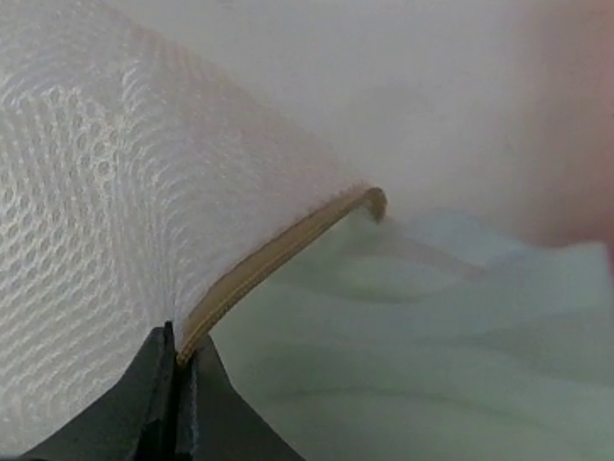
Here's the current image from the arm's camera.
what depth is the spot at pixel column 384, row 46 at
37.0 centimetres.
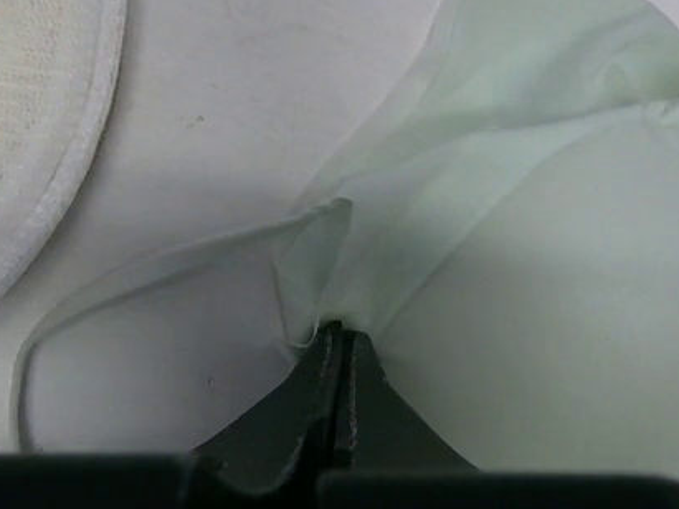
what depth is the spot at pixel column 588, row 45 at
17.6 centimetres.
